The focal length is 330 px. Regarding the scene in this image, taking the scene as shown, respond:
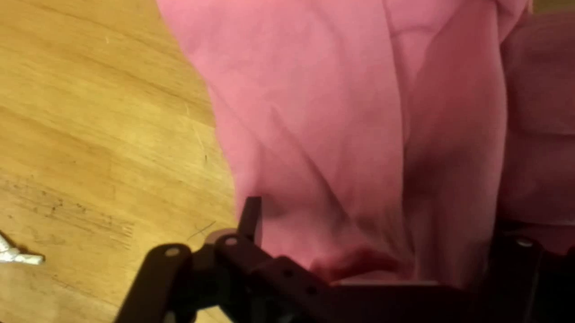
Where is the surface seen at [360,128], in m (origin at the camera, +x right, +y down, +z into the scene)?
(0.034, -0.017, 0.154)

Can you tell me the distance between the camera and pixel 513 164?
0.461 ft

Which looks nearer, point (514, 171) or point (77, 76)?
point (514, 171)

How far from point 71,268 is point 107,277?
1.13 inches

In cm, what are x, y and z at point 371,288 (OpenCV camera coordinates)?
(2.3, 3.6, 9.4)

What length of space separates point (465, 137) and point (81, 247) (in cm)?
24.0

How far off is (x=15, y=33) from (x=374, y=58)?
0.647 ft

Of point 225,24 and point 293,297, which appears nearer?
point 293,297

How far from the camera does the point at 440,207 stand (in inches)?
5.39

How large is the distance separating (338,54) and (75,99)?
5.96 inches

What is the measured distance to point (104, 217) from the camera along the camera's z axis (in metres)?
0.211

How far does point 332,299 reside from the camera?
79mm

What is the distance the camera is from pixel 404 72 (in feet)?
0.484

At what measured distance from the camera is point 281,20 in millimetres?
148

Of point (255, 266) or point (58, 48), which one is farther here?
point (58, 48)

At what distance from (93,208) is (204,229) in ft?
0.251

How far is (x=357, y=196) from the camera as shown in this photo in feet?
0.522

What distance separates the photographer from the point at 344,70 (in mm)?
150

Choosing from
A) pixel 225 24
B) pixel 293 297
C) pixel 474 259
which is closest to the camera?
pixel 293 297

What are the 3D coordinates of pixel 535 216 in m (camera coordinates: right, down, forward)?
(0.105, 0.023, 0.140)

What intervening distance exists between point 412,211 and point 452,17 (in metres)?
0.084

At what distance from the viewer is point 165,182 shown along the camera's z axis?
0.633ft

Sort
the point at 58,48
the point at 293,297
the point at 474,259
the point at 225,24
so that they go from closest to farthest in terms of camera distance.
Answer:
the point at 293,297
the point at 474,259
the point at 225,24
the point at 58,48
